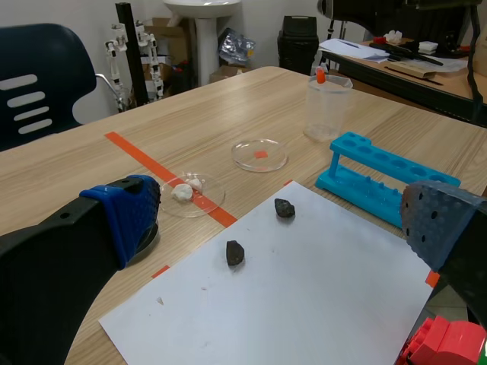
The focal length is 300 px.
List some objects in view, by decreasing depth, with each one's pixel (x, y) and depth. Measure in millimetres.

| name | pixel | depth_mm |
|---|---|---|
| silver plastic bag | [235, 49] | 2444 |
| cardboard box | [224, 72] | 2428 |
| cardboard box | [178, 38] | 2372 |
| white paper sheet | [338, 46] | 1057 |
| dark blue chair | [45, 68] | 944 |
| white paper sheet | [450, 65] | 861 |
| cardboard box | [414, 70] | 807 |
| clear petri dish | [258, 155] | 487 |
| clear plastic beaker | [326, 102] | 486 |
| white cotton ball | [195, 183] | 411 |
| clear petri dish | [212, 195] | 410 |
| white cotton ball | [182, 192] | 394 |
| blue test tube rack | [374, 198] | 392 |
| dark rock | [284, 209] | 368 |
| dark rock | [234, 252] | 314 |
| white paper sheet | [300, 278] | 309 |
| red plastic block | [429, 337] | 227 |
| red plastic block | [463, 343] | 212 |

